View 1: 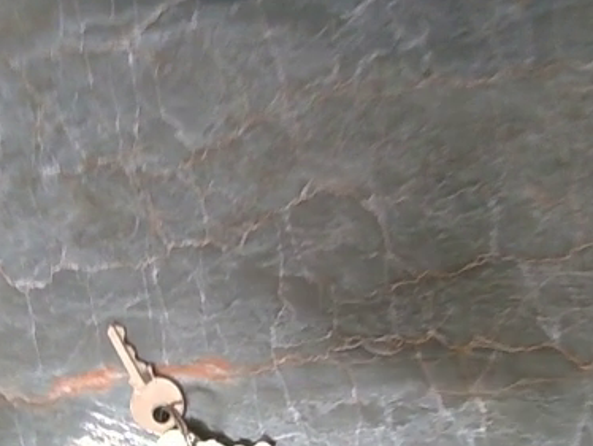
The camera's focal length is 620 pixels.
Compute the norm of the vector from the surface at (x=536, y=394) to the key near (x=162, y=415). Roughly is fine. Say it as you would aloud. nine centimetres
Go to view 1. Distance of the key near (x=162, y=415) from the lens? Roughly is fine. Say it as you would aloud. fifteen centimetres
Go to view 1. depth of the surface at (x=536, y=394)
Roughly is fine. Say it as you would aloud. fourteen centimetres
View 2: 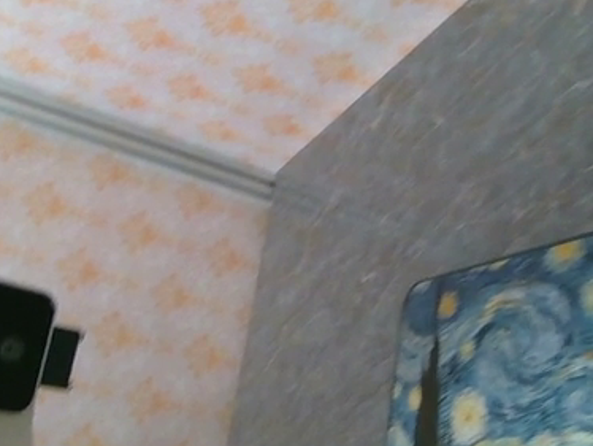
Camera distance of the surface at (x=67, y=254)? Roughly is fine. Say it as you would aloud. seventy-eight centimetres
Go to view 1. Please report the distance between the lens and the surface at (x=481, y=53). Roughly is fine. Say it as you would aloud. fourteen centimetres
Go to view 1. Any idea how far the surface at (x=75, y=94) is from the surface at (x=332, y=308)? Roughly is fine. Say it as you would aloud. nine centimetres
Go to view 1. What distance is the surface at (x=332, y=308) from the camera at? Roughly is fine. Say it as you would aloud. fifteen centimetres
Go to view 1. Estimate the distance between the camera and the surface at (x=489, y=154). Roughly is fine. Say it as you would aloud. fourteen centimetres
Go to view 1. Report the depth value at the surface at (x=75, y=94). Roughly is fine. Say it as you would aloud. sixteen centimetres
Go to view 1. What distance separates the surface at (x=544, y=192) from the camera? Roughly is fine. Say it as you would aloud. fourteen centimetres
